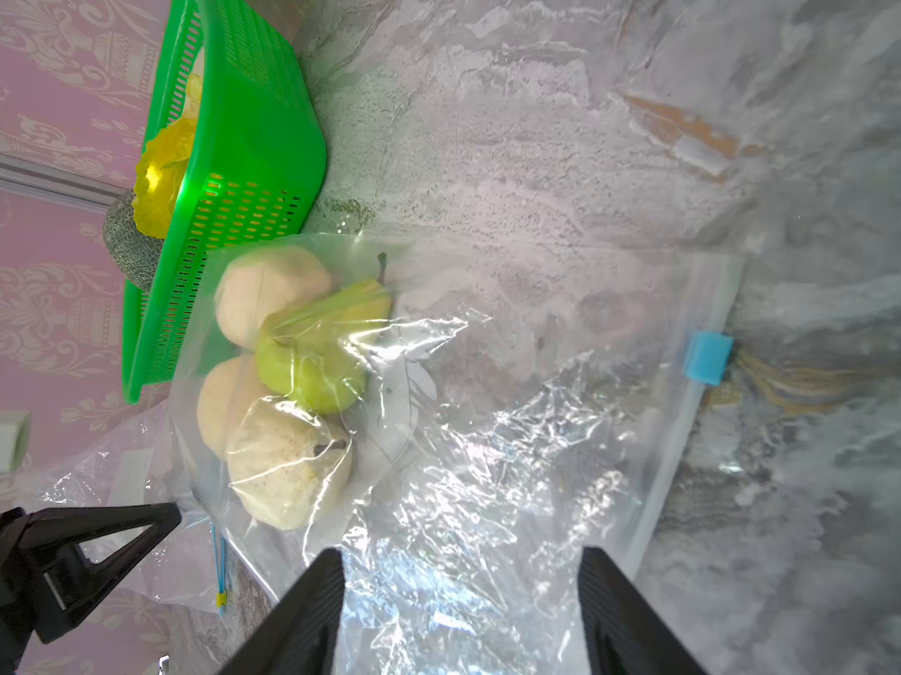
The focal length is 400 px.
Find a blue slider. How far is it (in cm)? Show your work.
Location: (708, 358)
Opposite edges: (699, 382), (714, 332)
Apparent span = √((714 − 699)² + (382 − 332)²) = 52 px
Actual span ≈ 1.6 cm
Distance from the camera = focal length × actual span / apparent span = 400 × 1.6 / 52 = 12.3 cm
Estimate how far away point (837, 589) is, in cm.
10.1
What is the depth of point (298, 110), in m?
0.315
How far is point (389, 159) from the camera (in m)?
0.267
